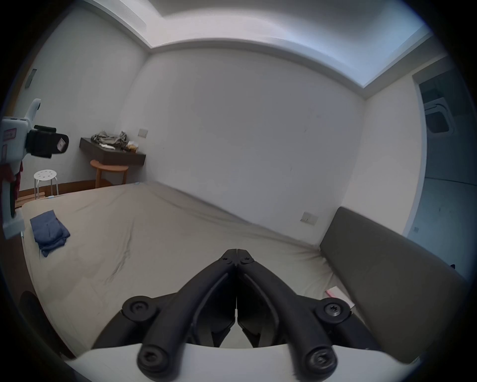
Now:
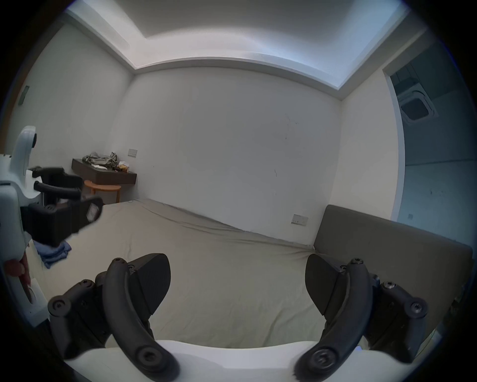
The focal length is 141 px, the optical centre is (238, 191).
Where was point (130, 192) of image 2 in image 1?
[137, 174]
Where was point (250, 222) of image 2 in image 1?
[259, 215]
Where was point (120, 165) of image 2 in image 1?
[129, 145]
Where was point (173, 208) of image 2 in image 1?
[181, 193]
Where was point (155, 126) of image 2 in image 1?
[168, 107]
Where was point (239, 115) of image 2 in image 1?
[258, 102]
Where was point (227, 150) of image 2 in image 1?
[242, 138]
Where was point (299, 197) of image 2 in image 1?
[312, 195]
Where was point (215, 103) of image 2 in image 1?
[233, 87]
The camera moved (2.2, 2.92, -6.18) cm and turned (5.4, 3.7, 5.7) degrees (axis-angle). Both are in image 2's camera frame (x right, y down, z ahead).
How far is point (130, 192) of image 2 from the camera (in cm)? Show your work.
Match in image 1: (137, 174)
Lens distortion: too large to triangulate
Depth: about 153.0 cm
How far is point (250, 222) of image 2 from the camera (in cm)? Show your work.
Match in image 1: (259, 215)
Lens distortion: small
With the camera's turn undone = (259, 215) rotated by (-5.4, -3.7, -5.7) degrees = (253, 227)
Parallax in y = 227 - 222 = 5 px, too small to triangulate
Depth: about 143.7 cm
